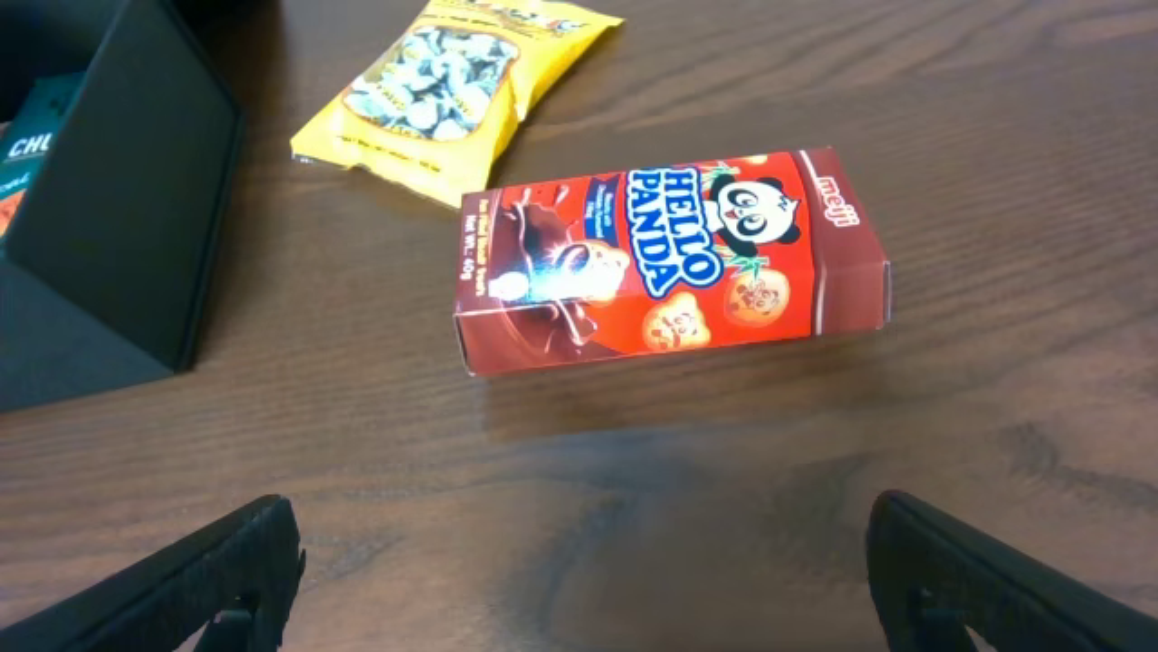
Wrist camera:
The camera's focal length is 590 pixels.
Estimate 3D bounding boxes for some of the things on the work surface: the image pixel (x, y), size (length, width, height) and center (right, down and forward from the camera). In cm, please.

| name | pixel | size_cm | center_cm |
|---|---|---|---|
| red Hello Panda box | [780, 245] | [13.8, 6.7, 4.2] | [3.0, -1.8, 21.4] |

